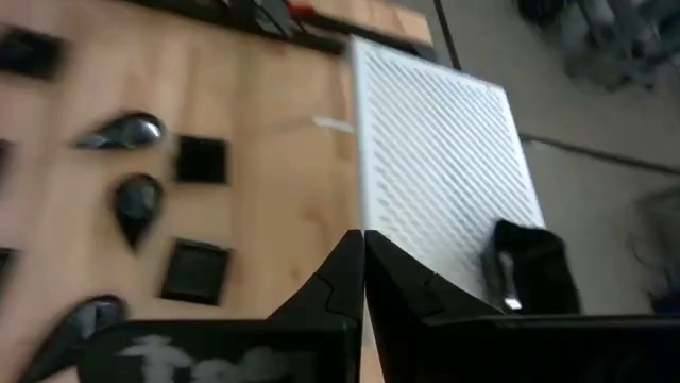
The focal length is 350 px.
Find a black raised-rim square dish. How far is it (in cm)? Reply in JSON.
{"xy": [199, 260], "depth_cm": 37.2}
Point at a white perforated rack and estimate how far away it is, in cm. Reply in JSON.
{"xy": [444, 180], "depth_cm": 35.3}
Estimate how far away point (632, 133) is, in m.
2.706
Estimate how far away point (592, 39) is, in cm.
284.6
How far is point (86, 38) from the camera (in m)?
0.427
